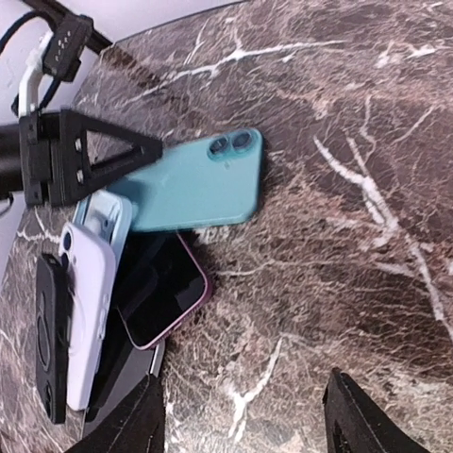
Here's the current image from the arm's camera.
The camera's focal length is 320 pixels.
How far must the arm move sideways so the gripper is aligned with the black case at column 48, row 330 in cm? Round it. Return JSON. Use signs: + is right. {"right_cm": -16}
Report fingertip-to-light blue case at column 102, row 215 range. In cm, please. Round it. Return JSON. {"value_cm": 19}
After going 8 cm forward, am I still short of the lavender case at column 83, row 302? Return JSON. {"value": true}
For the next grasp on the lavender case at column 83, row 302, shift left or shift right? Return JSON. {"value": "left"}
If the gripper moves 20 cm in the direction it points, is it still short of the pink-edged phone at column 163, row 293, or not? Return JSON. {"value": false}
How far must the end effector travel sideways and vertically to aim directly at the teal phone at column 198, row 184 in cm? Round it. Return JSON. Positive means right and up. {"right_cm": -3, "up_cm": 2}
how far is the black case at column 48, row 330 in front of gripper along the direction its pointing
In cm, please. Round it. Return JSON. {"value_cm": 10}
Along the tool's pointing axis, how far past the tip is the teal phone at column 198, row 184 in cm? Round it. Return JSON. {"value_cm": 15}
